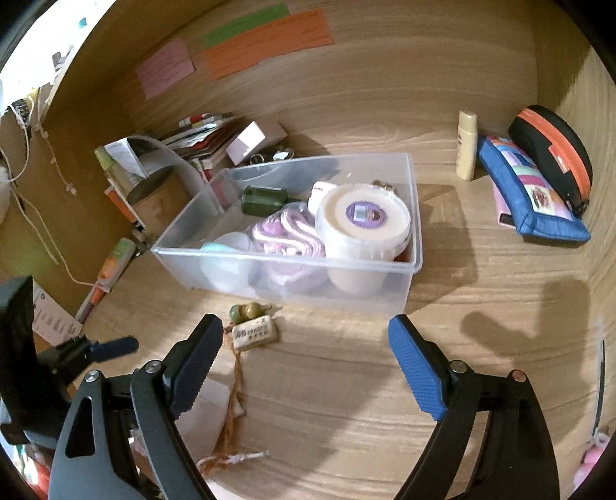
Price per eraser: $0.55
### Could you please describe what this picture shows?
A gripper reaches over a wooden desk that holds a clear plastic box of assorted items, with pouches to the right and papers and stationery to the left.

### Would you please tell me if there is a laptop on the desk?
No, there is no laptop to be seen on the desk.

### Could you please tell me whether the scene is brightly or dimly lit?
The scene is brightly lit, with some soft shadows on the wooden surface.

### From this vantage point, how far off is the point @ column 264, row 200? Report lengths in mm.
291 millimetres or so.

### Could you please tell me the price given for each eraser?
$0.55 per eraser

### The small eraser @ column 255, row 333 or the spot at column 291, row 379, which one's closer?
The spot at column 291, row 379 is in front.

### camera to the white tub @ column 362, row 223 distance pls
Report lengths in mm.
Estimated at 157 millimetres.

